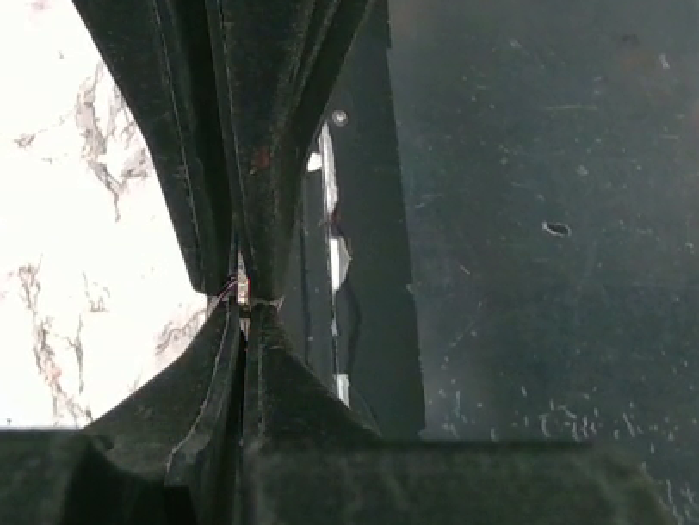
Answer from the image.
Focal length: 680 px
Find the depth of the spot at pixel (43, 400). Answer in millimetres. Tell me briefly. Answer: Around 383 mm.
Camera distance of the spot at pixel (446, 128), in millimetres? Tell me briefly. Answer: Depth: 549 mm.
how far away is the spot at pixel (527, 407) from the camera in this shot
Answer in millimetres. Tell me briefly. Answer: The depth is 505 mm.
What distance separates the spot at pixel (398, 78) from the camera, in millimetres? Tell me briefly. Answer: Looks like 545 mm.
Which one is farther, camera-wise: the spot at pixel (262, 517) or the spot at pixel (563, 343)? Tell me briefly. Answer: The spot at pixel (563, 343), it's more distant.
If you measured straight from the spot at pixel (43, 400) to the spot at pixel (398, 78) with a ruler, what would you get, in millimetres? Tell me briefly. Answer: Roughly 356 mm in a straight line.
How far does the spot at pixel (28, 407) lie from the point of view of this shot, in millimetres? Tell me briefly. Answer: 379 mm, roughly.
Work out how far the spot at pixel (262, 517) is from the spot at pixel (28, 407). Answer in millimetres. Tell me briefly. Answer: Straight line: 399 mm.
